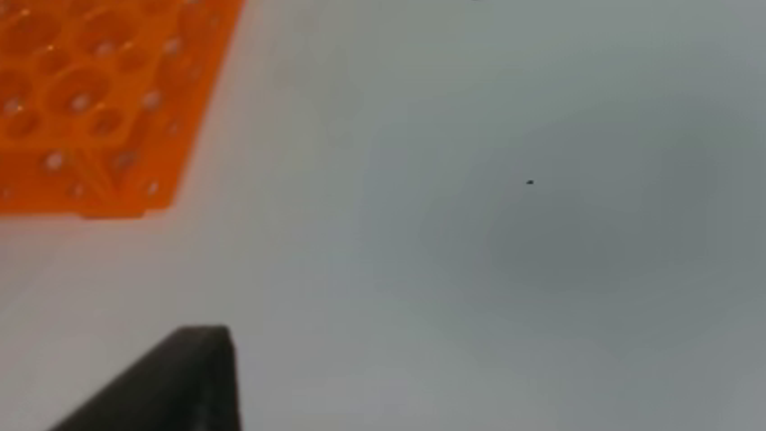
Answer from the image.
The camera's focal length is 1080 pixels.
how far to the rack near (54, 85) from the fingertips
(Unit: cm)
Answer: It measures 40.4 cm.
